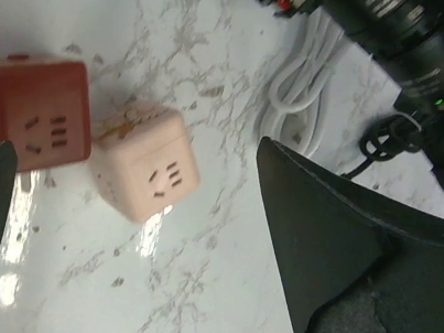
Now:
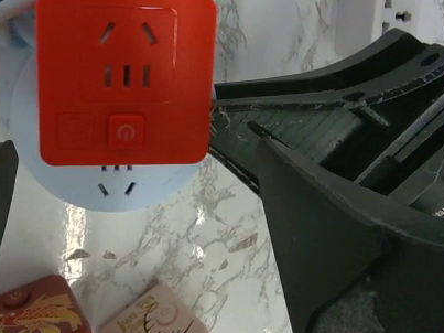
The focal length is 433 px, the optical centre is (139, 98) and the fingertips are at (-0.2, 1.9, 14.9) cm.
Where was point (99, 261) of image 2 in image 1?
[89, 61]
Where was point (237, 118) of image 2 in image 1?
out of view
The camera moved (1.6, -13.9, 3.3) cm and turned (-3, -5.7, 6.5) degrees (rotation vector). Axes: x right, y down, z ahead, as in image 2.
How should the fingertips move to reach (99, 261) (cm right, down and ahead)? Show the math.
Same point in image 1: (89, 61)
Lens distortion: small
With the camera's turn undone = (89, 61) rotated by (3, 5.7, -6.5) degrees = (127, 42)
Parallax in y = 42 - 261 = -219 px
Pixels from centre = 42 - 98 = -56 px
Depth = (focal length * move down - pixels from centre * move ahead) / parallax = (433 * (-13.9) - (-56) * 3.3) / (-219) = (-6018.7 - (-184.8)) / (-219) = -5833.9 / (-219) = 26.6 cm
Right of the camera = (x - centre x) * depth / focal length = (99 - 139) * 26.6 / 433 = -2.5 cm
Down from the camera = (y - centre y) * depth / focal length = (261 - 98) * 26.6 / 433 = 10.0 cm
From the fingertips = (right, down, depth) - fingertips = (-2.5, 10.0, 26.6) - (-0.2, 1.9, 14.9) = (-2.3, 8.1, 11.7) cm
Between the fingers? no
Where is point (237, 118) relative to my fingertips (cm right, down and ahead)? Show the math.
Same point in image 1: out of view, so can't triangulate
Depth by eye ~ 20.4 cm
Right of the camera = (x - centre x) * depth / focal length = (237 - 139) * 20.4 / 433 = 4.6 cm
Down from the camera = (y - centre y) * depth / focal length = (118 - 98) * 20.4 / 433 = 0.9 cm
From the fingertips = (right, down, depth) - fingertips = (4.6, 0.9, 20.4) - (-0.2, 1.9, 14.9) = (4.8, -1.0, 5.5) cm
Between the fingers? no
